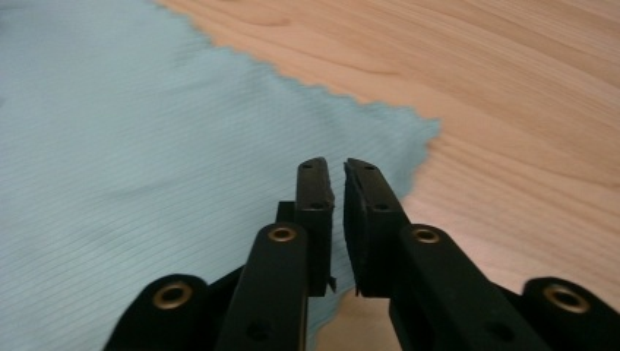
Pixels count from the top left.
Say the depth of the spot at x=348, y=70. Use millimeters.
Roughly 157 mm.

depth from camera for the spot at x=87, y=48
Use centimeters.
Roughly 15.9 cm.

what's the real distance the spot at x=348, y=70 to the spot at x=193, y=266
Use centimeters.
Roughly 11.3 cm.

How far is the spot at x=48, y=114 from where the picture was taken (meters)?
Roughly 0.143 m.

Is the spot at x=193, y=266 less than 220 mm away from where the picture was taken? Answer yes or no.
Yes.

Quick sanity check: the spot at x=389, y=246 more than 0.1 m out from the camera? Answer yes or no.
No.

